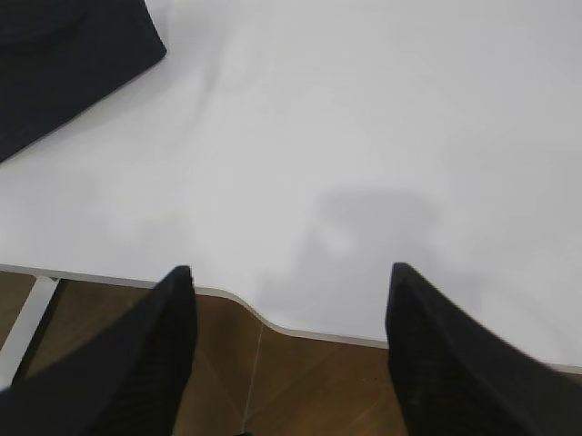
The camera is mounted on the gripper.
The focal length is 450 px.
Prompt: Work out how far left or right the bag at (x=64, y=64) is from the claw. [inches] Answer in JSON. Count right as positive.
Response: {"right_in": -8.4}

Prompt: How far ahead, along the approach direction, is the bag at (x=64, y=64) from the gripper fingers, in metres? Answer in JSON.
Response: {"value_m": 0.365}

